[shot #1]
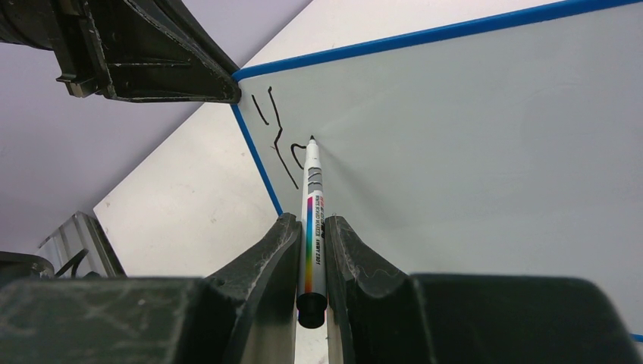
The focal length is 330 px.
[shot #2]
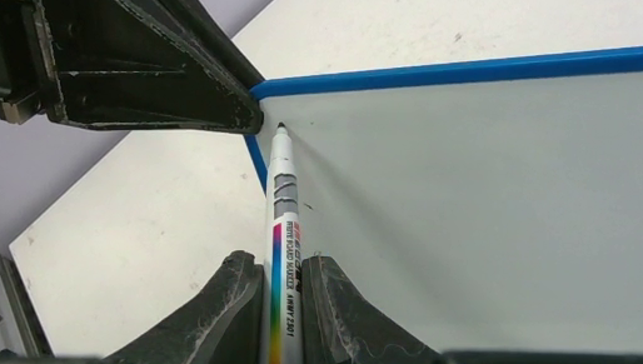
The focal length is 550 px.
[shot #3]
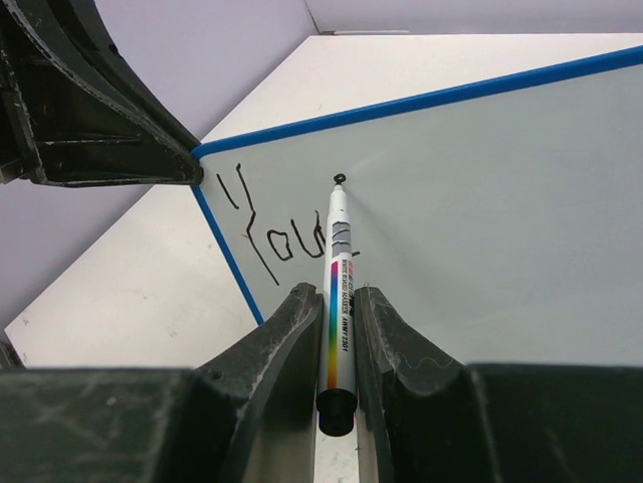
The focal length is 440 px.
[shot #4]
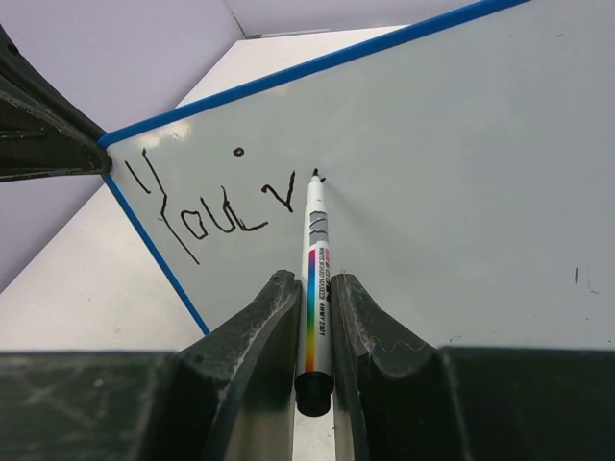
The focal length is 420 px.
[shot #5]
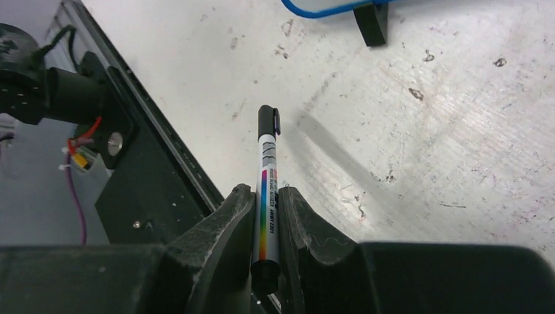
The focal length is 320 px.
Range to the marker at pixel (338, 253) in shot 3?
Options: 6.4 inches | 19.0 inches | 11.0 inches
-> 6.4 inches
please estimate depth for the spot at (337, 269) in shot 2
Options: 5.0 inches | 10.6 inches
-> 5.0 inches
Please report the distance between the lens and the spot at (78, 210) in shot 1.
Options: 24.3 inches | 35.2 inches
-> 24.3 inches
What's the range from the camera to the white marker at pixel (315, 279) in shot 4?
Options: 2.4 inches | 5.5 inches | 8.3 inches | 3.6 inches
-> 5.5 inches
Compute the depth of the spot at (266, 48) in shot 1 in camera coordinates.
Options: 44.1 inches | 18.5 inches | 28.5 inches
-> 28.5 inches
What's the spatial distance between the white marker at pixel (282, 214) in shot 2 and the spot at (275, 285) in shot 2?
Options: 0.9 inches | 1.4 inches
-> 1.4 inches
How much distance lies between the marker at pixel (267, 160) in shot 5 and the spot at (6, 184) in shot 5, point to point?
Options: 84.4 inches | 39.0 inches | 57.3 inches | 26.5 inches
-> 26.5 inches
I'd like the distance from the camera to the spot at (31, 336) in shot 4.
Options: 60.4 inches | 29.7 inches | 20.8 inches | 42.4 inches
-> 20.8 inches
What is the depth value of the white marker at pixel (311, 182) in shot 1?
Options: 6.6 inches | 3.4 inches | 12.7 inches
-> 6.6 inches
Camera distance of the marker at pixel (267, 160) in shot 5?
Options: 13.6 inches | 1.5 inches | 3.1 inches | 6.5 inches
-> 6.5 inches
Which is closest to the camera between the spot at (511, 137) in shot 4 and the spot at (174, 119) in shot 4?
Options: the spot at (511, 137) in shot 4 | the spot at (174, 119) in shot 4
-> the spot at (511, 137) in shot 4
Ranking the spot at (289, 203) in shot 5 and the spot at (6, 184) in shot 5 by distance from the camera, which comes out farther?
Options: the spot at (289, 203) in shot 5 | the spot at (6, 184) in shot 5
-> the spot at (6, 184) in shot 5
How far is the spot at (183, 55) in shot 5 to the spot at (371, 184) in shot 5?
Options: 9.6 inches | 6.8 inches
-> 9.6 inches
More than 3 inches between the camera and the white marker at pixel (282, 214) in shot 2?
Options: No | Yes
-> Yes
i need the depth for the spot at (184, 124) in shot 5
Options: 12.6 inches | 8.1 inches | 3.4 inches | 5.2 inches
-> 12.6 inches
